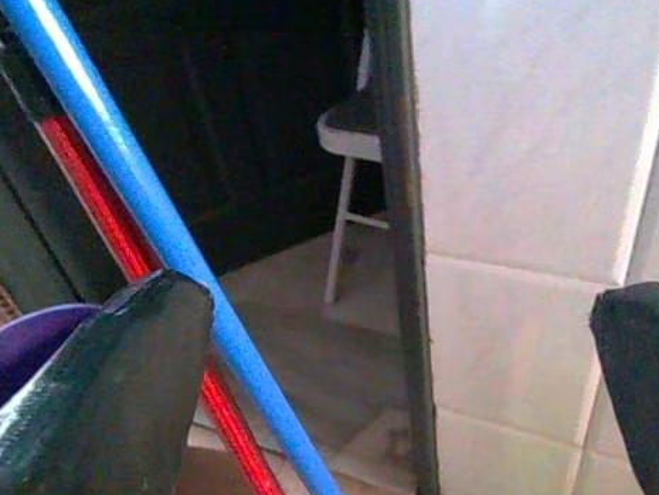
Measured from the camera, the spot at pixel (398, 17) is 42.5 centimeters away.
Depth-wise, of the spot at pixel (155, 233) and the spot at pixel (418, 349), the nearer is the spot at pixel (155, 233).
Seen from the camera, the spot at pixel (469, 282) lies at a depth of 55.2 centimeters.
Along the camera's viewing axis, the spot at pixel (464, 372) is 64.2 centimeters out.
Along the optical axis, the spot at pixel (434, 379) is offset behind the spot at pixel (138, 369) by 60.4 centimeters.
